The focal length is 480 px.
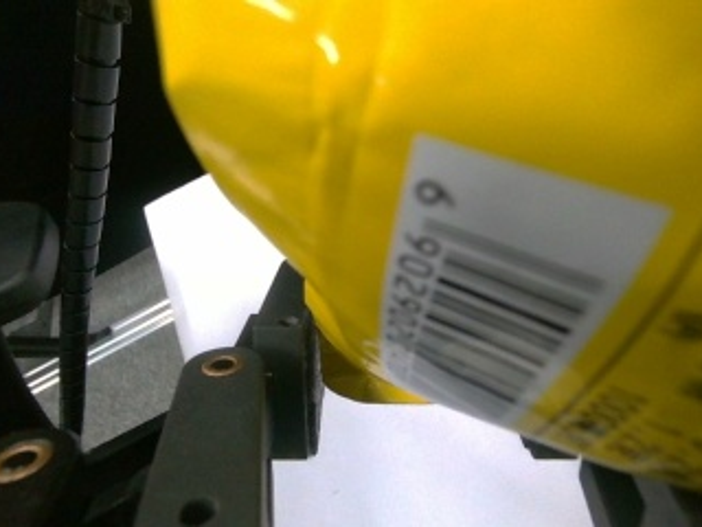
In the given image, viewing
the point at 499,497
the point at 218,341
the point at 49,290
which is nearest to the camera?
the point at 499,497

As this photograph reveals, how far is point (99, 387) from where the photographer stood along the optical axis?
113.3cm

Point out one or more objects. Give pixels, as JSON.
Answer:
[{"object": "bag", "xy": [564, 165]}]

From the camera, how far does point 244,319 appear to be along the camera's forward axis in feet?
0.894

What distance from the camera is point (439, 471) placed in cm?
19.2

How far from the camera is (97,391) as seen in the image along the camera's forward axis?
112.8 cm

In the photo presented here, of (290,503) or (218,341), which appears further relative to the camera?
(218,341)

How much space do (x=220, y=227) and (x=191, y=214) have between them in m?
0.034

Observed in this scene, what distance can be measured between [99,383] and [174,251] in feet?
3.230

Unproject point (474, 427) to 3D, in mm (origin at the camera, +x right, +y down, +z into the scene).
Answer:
(52, 69, 199)

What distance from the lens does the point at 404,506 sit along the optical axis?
0.187 meters

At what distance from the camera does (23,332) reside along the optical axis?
1268mm

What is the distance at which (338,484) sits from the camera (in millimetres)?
201

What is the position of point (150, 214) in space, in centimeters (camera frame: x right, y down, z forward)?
(-15.1, -3.7, 36.4)

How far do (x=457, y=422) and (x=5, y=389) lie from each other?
0.227 m

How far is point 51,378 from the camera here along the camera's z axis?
118.8 centimetres

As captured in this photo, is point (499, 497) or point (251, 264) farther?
point (251, 264)
